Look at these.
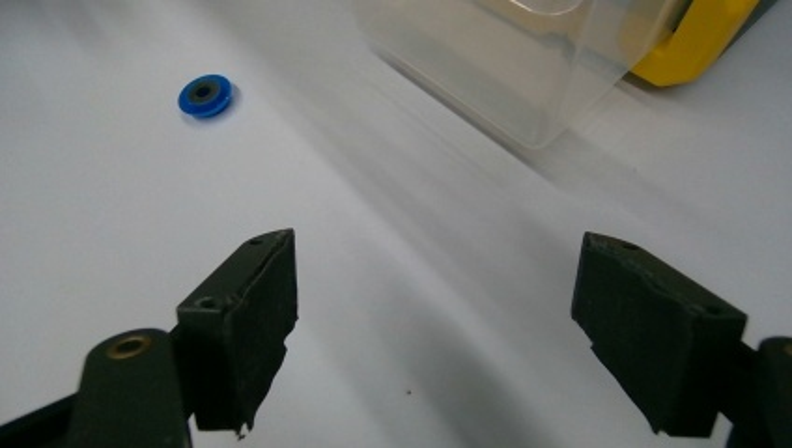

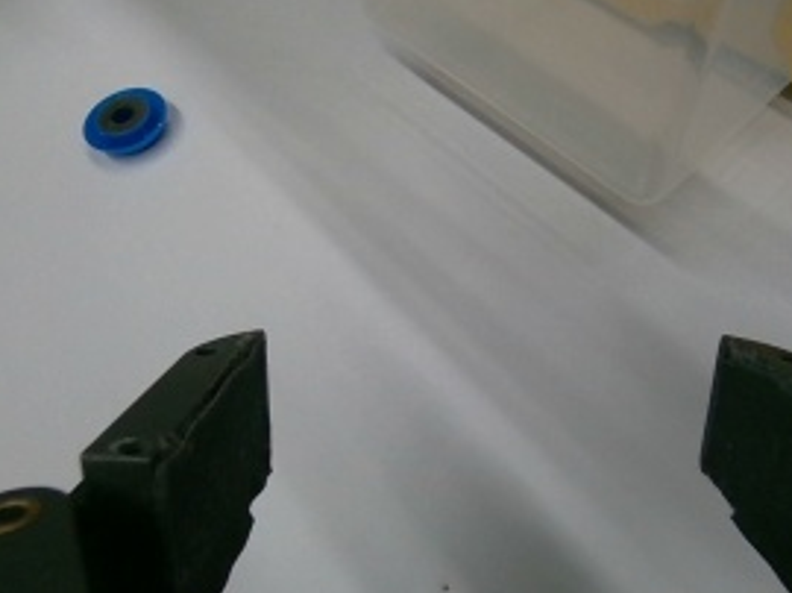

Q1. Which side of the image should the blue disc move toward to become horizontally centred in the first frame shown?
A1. Right.

